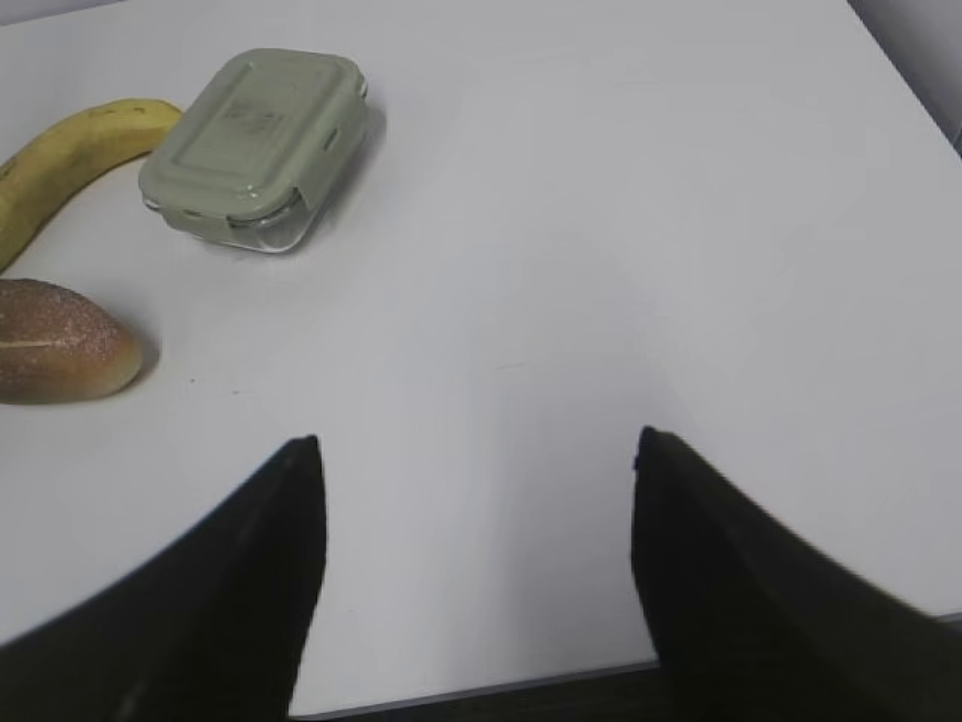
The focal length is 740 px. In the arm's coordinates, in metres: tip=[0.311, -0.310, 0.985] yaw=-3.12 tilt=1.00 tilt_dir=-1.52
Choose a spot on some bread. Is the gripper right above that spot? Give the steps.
Bread: at (59, 345)
Where the gripper would land: (495, 685)
Gap right in the image ~ -0.219 m
Gap up in the image ~ 0.161 m
Image right, in the arm's axes = (cos(yaw), sin(yaw)) = (cos(-3.12), sin(-3.12)) = (-1.000, -0.022)
Image up, in the arm's axes = (-sin(yaw), cos(yaw)) = (0.022, -1.000)
Move = gap right * image right + gap up * image up = -0.219 * (-1.000, -0.022) + 0.161 * (0.022, -1.000) = (0.223, -0.156) m
Target = tip + move = (0.311, -0.310) + (0.223, -0.156) = (0.534, -0.466) m
Length of the move = sqrt(0.223**2 + (-0.156)**2) = 0.272 m
Lined up (within 0.02 m)? 0.272 >= 0.02, so no
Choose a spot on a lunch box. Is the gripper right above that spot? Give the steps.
Lunch box: at (259, 143)
Where the gripper would land: (495, 685)
Gap right in the image ~ -0.130 m
Gap up in the image ~ 0.284 m
Image right, in the arm's axes = (cos(yaw), sin(yaw)) = (cos(-3.12), sin(-3.12)) = (-1.000, -0.022)
Image up, in the arm's axes = (-sin(yaw), cos(yaw)) = (0.022, -1.000)
Move = gap right * image right + gap up * image up = -0.130 * (-1.000, -0.022) + 0.284 * (0.022, -1.000) = (0.136, -0.281) m
Target = tip + move = (0.311, -0.310) + (0.136, -0.281) = (0.447, -0.591) m
Length of the move = sqrt(0.136**2 + (-0.281)**2) = 0.312 m
Lined up (within 0.02 m)? 0.312 >= 0.02, so no
